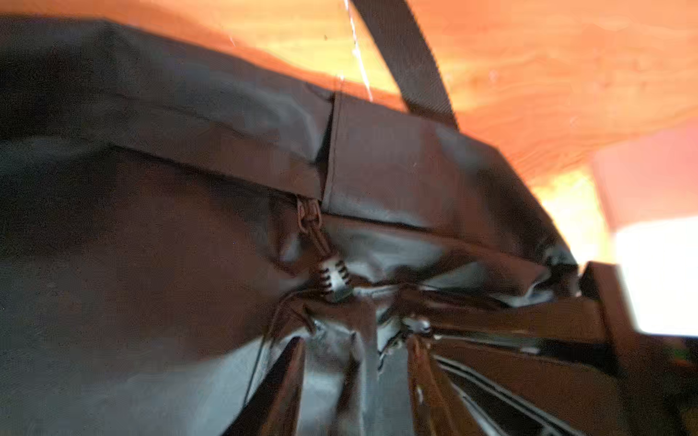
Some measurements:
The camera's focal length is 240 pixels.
Need to know the nearer one: the point at (75, 43) or the point at (586, 124).

The point at (75, 43).

Estimate how far from the lens the point at (214, 137) is. (Unit: m)

0.117 metres.

How do the point at (393, 291) and the point at (106, 50) compare, which is closer to the camera?

The point at (106, 50).

